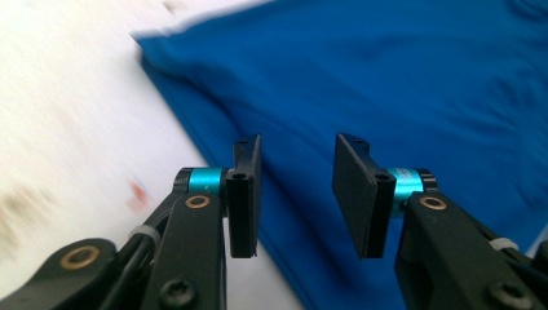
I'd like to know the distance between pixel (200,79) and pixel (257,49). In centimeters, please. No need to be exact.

5 cm

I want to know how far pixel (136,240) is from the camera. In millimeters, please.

64 mm

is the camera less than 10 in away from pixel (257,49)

yes

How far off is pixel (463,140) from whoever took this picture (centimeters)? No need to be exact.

18 cm

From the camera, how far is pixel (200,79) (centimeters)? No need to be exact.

16 cm

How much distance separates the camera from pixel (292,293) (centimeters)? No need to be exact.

12 cm

